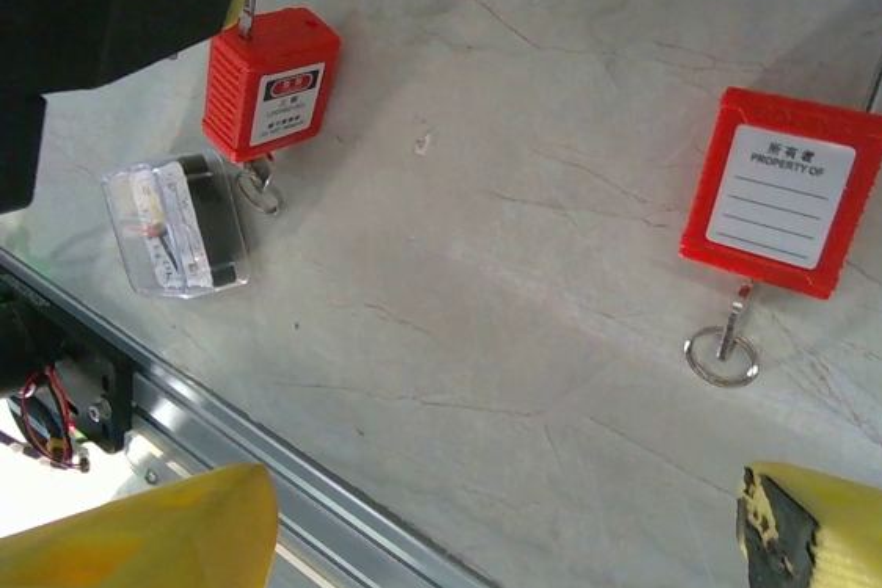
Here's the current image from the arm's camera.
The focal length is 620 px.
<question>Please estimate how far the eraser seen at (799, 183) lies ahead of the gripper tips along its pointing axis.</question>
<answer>not in view</answer>
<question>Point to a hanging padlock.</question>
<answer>(270, 83)</answer>
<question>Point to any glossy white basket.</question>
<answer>glossy white basket not found</answer>
